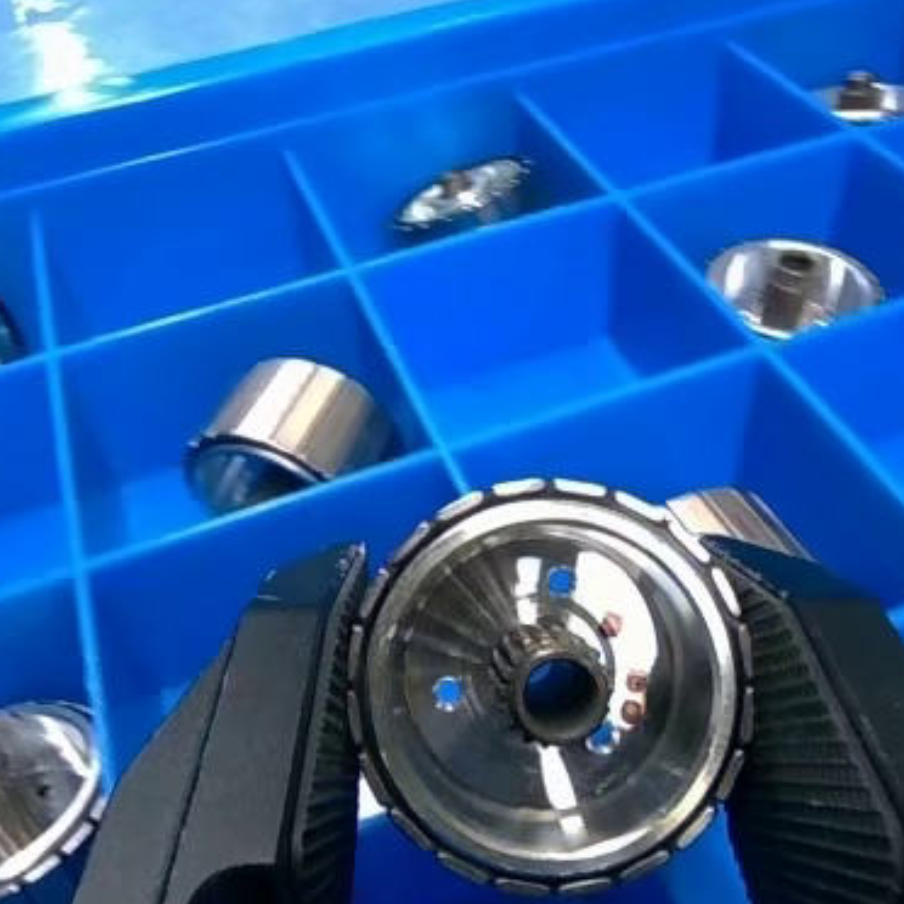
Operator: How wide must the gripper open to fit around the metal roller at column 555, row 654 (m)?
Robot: ~0.034 metres.
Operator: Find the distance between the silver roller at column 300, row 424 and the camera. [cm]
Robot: ~15.7 centimetres.
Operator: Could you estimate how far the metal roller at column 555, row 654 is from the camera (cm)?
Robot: ~8.1 centimetres.
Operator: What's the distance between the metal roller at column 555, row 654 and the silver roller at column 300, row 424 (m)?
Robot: ~0.086 metres.
